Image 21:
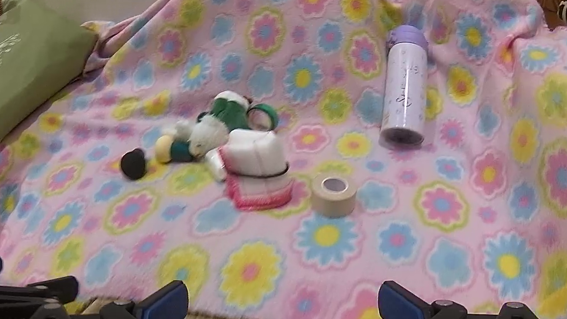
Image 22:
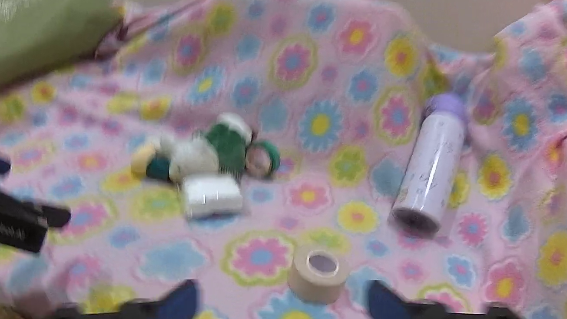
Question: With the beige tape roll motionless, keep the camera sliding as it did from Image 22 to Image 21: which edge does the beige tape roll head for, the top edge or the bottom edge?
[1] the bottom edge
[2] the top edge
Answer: 2

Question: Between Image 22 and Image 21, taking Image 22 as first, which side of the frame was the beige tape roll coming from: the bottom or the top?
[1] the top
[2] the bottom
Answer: 2

